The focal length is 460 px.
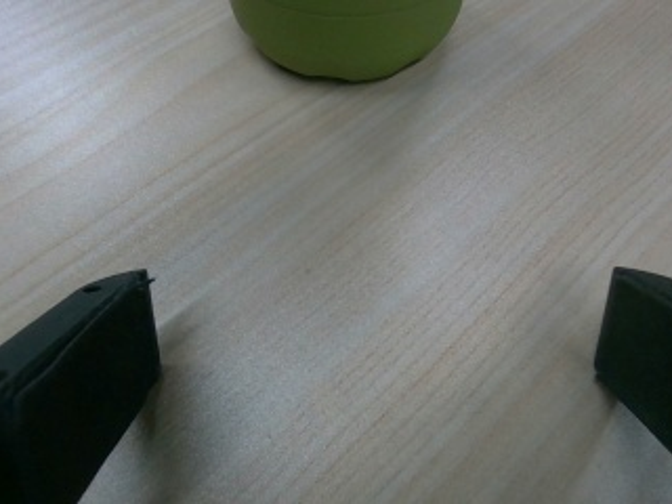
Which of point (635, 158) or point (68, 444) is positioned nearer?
point (68, 444)

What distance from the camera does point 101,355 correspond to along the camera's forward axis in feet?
0.221

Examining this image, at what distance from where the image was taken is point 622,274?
79 millimetres

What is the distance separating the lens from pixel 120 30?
144mm

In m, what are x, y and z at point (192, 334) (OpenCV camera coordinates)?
(-0.031, 0.018, 0.100)

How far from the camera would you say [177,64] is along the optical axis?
138 millimetres

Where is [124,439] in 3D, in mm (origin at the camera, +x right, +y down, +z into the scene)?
(-42, 37, 90)

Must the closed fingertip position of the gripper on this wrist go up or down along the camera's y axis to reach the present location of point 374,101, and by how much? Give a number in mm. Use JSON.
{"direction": "up", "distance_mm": 50}

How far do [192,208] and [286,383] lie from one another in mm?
50

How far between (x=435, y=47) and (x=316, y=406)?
0.370ft

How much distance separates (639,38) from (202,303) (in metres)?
0.157

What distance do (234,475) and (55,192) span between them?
8.3 cm

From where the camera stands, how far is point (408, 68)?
0.137m

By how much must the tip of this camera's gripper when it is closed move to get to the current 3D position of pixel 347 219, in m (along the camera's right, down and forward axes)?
(-0.008, -0.014, 0.000)

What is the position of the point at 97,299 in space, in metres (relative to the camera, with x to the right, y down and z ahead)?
(-0.037, 0.007, 0.070)

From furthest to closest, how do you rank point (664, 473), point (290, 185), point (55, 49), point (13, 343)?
point (55, 49)
point (290, 185)
point (664, 473)
point (13, 343)

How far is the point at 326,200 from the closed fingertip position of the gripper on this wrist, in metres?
0.024

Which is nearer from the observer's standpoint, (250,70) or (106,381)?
(106,381)

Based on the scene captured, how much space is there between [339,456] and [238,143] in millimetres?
82

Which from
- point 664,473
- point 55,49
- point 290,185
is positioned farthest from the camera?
point 55,49

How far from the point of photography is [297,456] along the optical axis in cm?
8.9

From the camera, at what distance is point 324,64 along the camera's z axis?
125 mm

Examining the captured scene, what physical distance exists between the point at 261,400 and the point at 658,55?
0.156 metres

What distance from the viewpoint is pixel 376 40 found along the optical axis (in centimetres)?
11.8

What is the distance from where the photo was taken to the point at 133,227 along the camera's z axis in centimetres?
11.1

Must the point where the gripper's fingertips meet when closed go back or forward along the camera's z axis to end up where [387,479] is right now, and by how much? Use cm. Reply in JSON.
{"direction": "back", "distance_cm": 2.5}

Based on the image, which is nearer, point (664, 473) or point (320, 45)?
point (664, 473)
